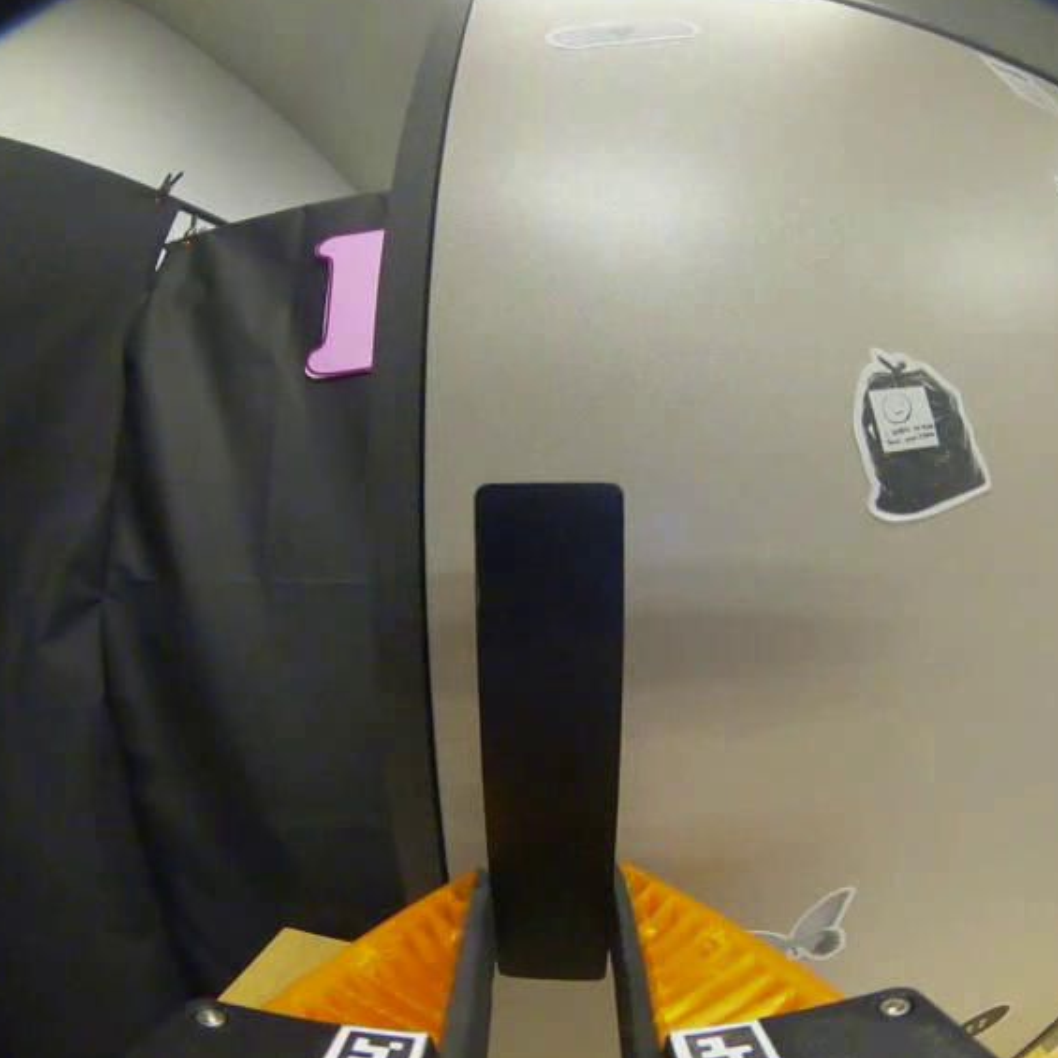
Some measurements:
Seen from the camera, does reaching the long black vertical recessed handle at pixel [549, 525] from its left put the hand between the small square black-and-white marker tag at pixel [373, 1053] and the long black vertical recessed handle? yes
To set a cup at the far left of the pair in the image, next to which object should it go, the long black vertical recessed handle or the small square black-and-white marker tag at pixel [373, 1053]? the small square black-and-white marker tag
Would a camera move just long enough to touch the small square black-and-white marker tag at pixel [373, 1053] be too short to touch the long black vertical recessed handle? yes
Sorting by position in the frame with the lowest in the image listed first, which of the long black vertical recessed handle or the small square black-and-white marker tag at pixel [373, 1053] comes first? the small square black-and-white marker tag
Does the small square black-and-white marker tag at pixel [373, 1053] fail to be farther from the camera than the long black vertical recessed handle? yes
